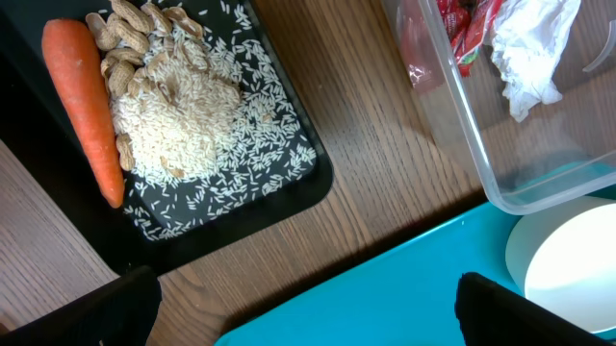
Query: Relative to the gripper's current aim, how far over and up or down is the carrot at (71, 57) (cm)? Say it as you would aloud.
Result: fifteen centimetres left, five centimetres up
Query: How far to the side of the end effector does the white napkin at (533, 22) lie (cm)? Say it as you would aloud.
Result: fifteen centimetres right
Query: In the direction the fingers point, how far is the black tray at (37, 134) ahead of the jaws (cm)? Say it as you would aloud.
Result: fourteen centimetres
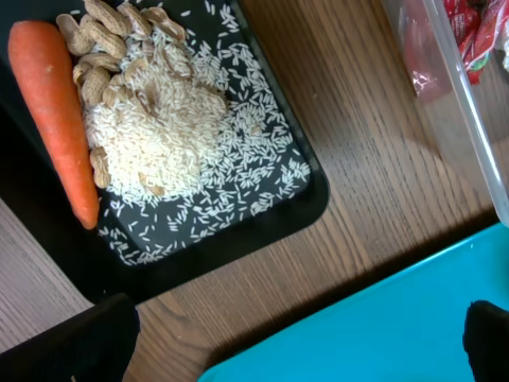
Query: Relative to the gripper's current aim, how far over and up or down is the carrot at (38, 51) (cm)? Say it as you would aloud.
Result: fifteen centimetres left, six centimetres up
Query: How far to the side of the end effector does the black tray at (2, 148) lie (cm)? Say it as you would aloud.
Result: twenty centimetres left
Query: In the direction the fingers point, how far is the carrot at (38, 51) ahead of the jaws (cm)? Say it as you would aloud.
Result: fourteen centimetres
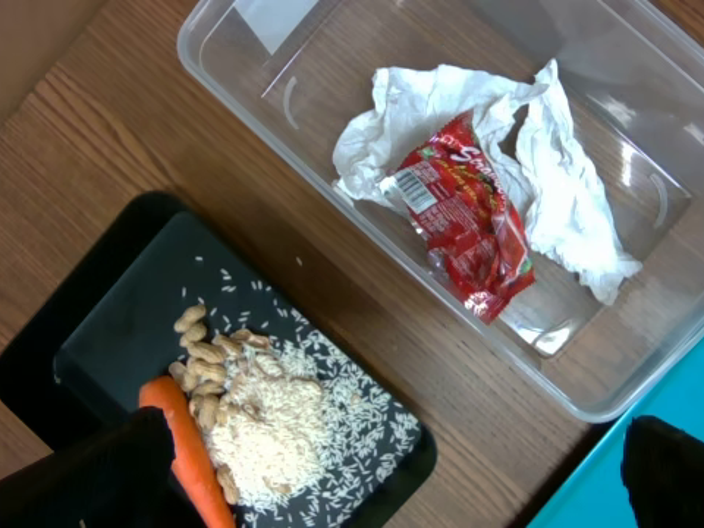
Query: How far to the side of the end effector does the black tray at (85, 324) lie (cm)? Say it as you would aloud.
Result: twenty-four centimetres left
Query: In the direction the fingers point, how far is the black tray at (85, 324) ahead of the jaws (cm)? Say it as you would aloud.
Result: twenty-three centimetres
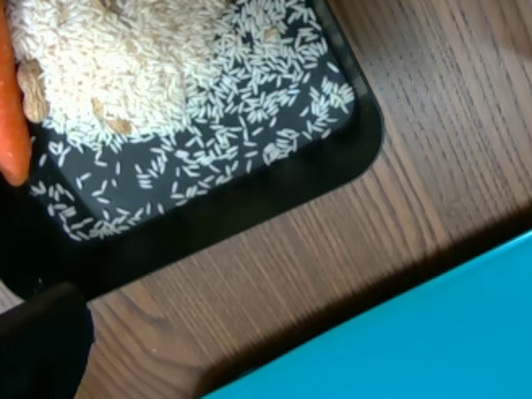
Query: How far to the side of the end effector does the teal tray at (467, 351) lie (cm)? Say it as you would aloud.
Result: seven centimetres right
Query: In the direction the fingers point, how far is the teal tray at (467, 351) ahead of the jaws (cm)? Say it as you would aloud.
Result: fifteen centimetres
